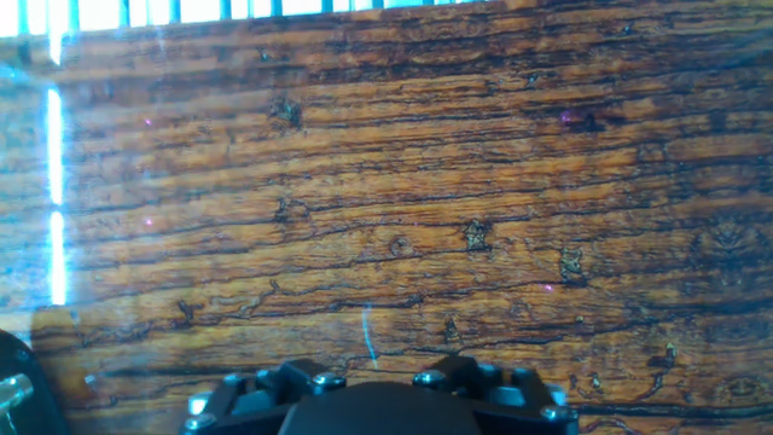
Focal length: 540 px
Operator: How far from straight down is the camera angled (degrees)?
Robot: 0°
